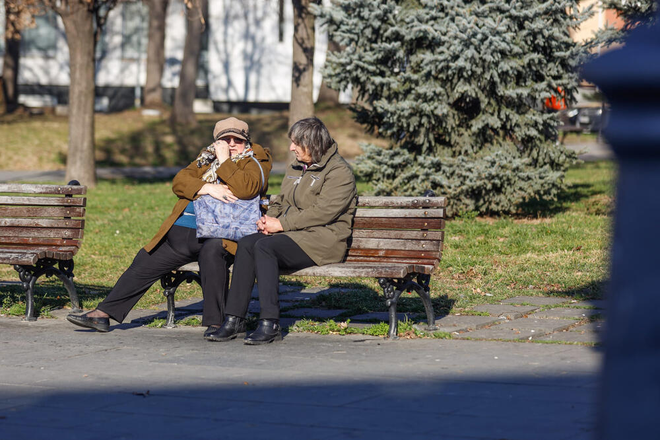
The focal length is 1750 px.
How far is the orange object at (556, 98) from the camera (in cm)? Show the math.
Endpoints: (558, 86), (558, 110)
Actual size: about 32.3 cm
Size in pixels = 110 - 86 = 24 px
Depth = focal length * actual size / size in pixels = 1750 * 32.3 / 24 = 2355.2 cm
